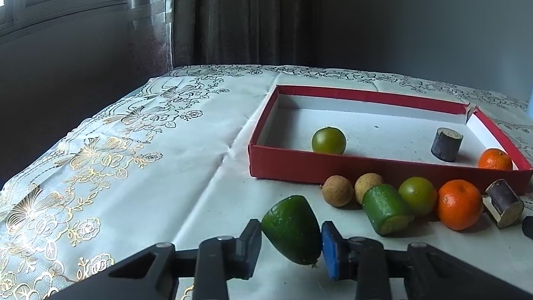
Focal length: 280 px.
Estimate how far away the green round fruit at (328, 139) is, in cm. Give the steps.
Actual span ~ 3.3 cm
Edge pixels: (312, 139), (345, 141)
Span in pixels = sqrt((345 - 312)**2 + (141 - 139)**2) = 33 px
Depth = focal length * actual span / span in pixels = 280 * 3.3 / 33 = 28.0 cm
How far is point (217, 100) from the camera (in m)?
0.432
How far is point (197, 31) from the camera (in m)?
0.698
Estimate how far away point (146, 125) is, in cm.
35.2
